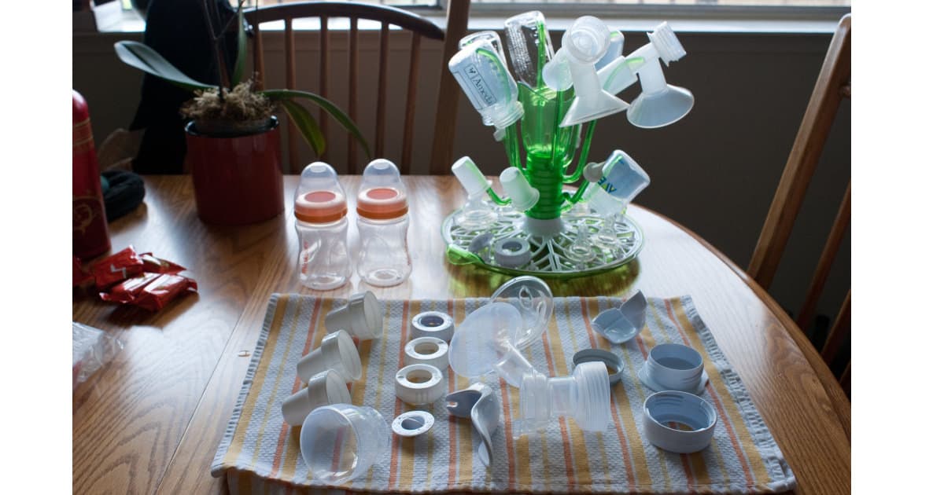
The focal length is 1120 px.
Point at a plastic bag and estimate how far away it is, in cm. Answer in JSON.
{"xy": [90, 350], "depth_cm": 123.8}
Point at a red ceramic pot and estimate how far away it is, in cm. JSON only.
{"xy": [236, 175], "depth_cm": 153.8}
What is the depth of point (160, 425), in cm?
114.6
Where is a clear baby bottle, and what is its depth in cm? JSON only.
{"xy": [322, 228], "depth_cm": 141.4}
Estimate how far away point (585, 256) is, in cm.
143.5
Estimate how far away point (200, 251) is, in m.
1.50
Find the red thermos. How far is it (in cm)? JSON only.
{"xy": [85, 188], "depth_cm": 142.0}
